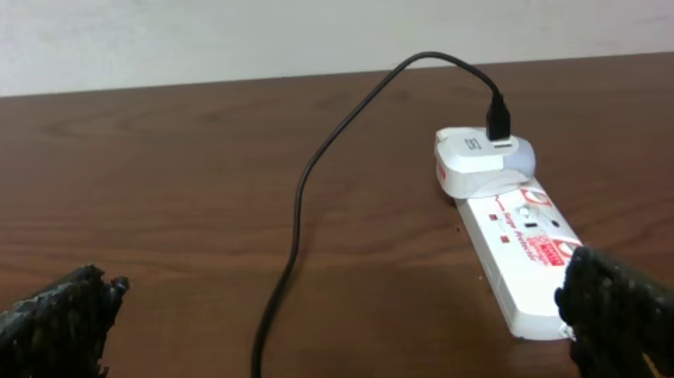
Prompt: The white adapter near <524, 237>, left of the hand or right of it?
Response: Right

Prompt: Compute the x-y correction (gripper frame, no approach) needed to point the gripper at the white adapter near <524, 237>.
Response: Right 5 in, down 5 in

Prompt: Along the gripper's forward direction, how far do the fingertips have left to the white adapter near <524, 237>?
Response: 7 in

